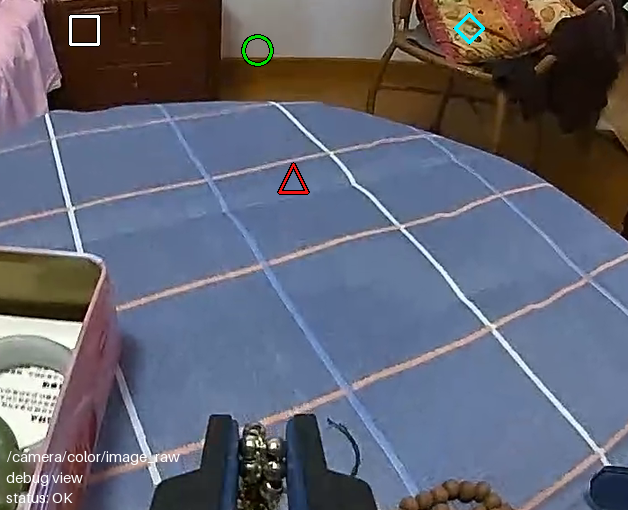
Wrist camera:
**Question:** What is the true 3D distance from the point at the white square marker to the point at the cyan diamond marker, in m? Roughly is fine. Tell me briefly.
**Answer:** I'd say 1.1 m.

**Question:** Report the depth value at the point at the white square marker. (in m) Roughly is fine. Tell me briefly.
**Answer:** Around 1.5 m.

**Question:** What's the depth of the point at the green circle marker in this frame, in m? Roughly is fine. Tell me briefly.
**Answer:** It's 2.1 m away.

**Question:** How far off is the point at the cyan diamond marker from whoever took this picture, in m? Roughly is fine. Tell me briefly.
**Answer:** Roughly 1.3 m from the viewpoint.

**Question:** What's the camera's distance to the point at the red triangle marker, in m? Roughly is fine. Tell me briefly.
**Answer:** About 0.4 m from the camera.

